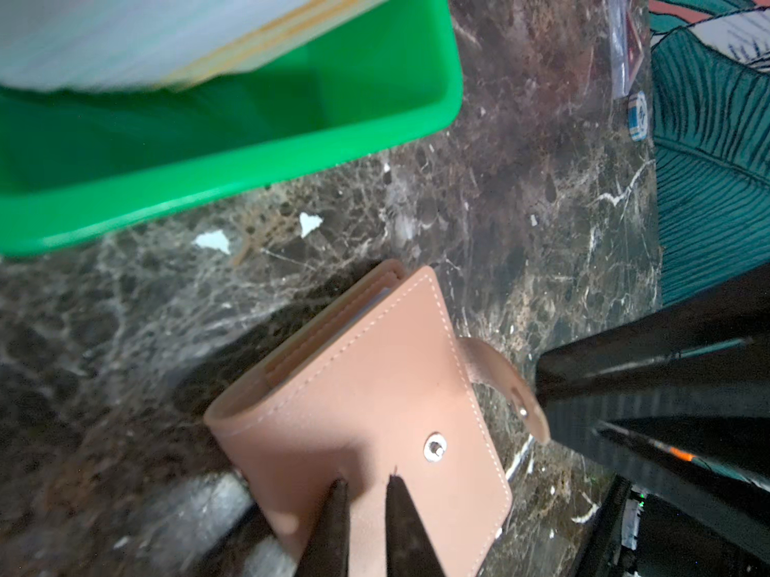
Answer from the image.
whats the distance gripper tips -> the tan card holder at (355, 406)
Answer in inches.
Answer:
0.9
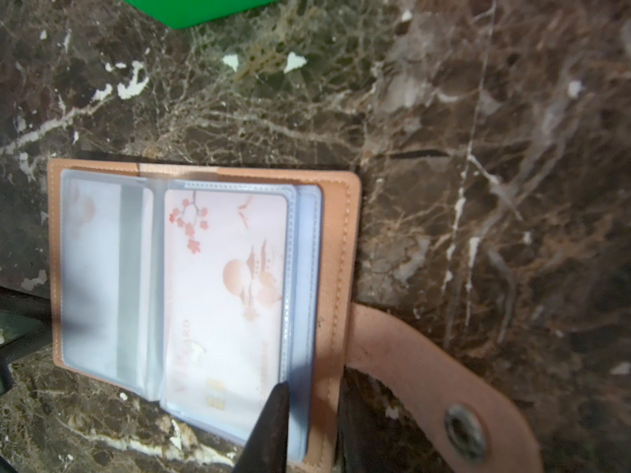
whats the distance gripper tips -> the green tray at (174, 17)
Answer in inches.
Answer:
5.7
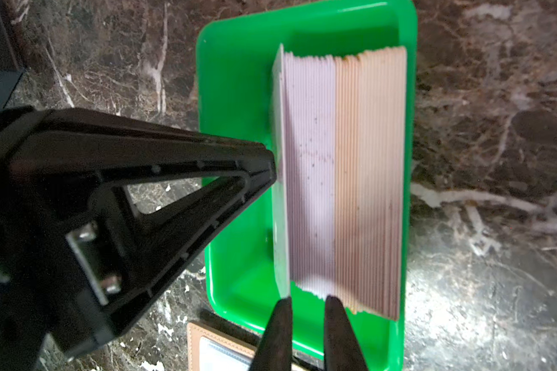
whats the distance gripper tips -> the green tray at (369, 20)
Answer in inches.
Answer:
3.7
